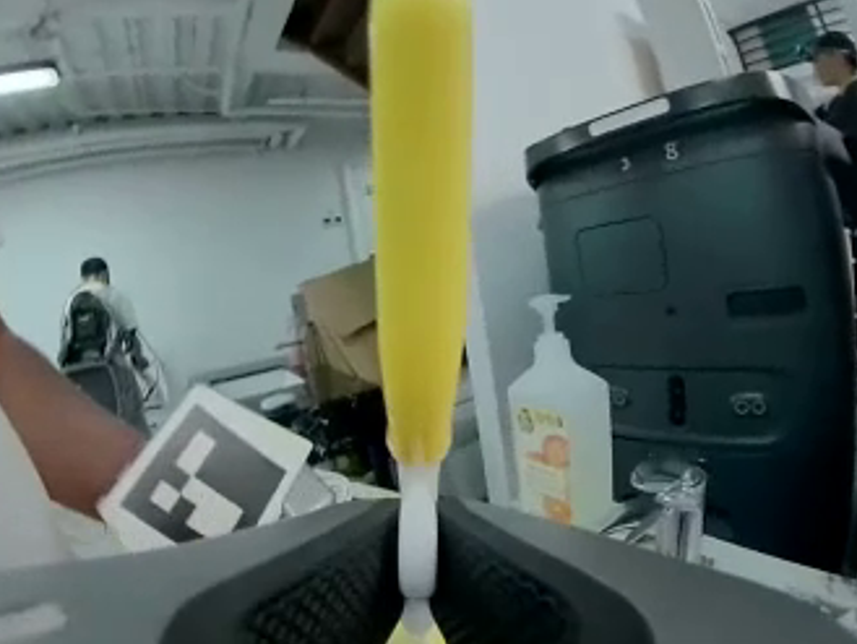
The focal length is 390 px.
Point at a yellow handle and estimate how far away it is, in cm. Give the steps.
Location: (420, 160)
Endpoints: (376, 207), (467, 207)
Size in the image = 467 - 376 = 91 px
Physical size ≈ 1.8 cm
Depth = focal length * physical size / size in the image = 390 * 1.8 / 91 = 7.7 cm
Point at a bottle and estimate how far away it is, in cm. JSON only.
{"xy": [561, 402], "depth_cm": 37.1}
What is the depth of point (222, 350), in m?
3.200
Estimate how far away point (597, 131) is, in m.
0.568
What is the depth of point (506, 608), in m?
0.072
